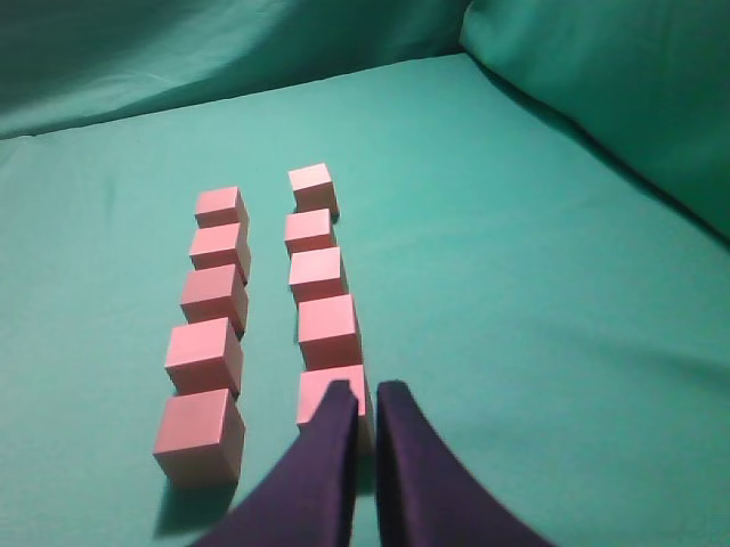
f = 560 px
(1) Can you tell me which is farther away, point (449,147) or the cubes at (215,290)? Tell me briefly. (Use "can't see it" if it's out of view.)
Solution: Depth comparison of point (449,147) and the cubes at (215,290): the farther is point (449,147).
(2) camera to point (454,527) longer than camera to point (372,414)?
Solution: no
